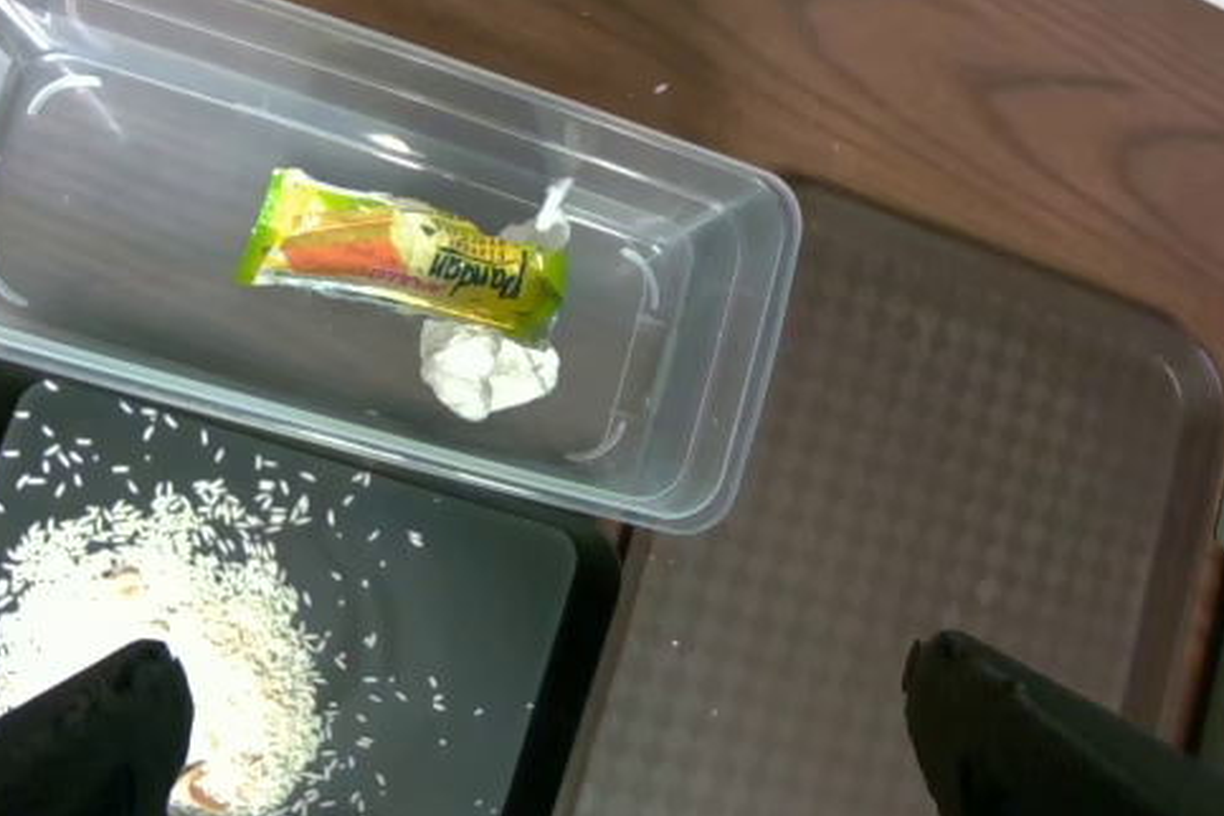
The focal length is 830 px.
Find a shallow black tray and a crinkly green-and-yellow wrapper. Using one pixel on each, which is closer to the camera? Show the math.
Shallow black tray: pixel (520, 556), depth ≈ 37.6 cm
Crinkly green-and-yellow wrapper: pixel (345, 244), depth ≈ 33.7 cm
Depths: 33.7 < 37.6
Closer to the camera: crinkly green-and-yellow wrapper
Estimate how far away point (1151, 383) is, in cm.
43.9
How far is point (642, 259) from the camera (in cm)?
38.9
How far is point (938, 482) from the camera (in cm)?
41.3
